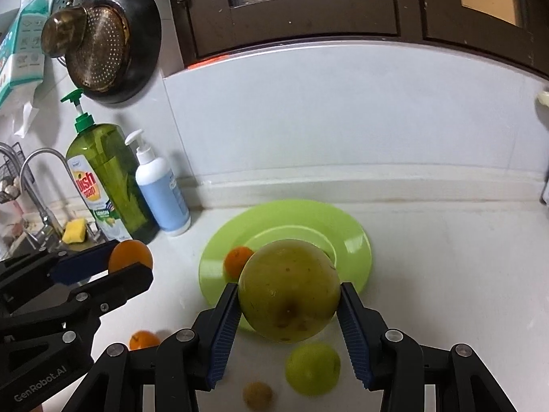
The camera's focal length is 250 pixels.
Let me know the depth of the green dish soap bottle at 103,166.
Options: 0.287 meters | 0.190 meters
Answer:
0.287 meters
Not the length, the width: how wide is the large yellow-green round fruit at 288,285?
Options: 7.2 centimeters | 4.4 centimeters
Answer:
4.4 centimeters
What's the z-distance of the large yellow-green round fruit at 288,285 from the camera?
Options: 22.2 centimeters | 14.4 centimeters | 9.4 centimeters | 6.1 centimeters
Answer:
9.4 centimeters
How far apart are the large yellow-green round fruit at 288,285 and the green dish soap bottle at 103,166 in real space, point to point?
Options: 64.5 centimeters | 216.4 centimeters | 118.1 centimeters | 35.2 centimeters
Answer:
35.2 centimeters
